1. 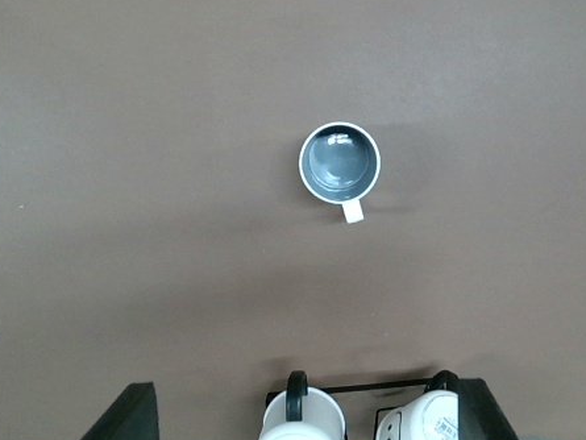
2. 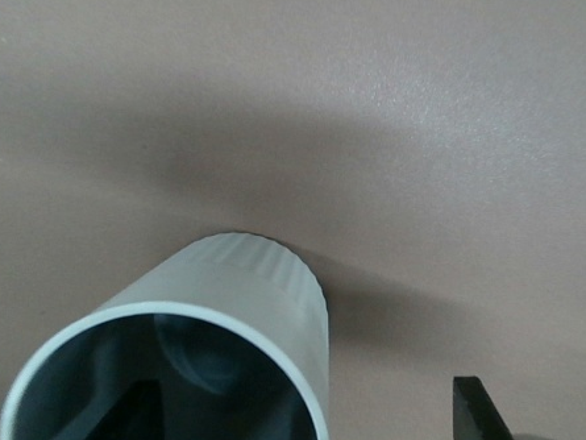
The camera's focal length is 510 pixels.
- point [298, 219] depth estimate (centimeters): 21.1
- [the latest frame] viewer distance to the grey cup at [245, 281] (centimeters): 15.8
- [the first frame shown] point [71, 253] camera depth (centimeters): 65.8
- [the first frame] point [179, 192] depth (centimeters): 63.1
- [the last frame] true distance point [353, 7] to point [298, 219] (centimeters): 8.7
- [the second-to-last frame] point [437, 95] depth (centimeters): 58.0
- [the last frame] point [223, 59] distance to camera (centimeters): 20.3
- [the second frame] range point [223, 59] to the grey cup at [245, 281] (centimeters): 9.4
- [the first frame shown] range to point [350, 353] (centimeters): 64.6
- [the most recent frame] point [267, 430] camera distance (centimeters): 19.4
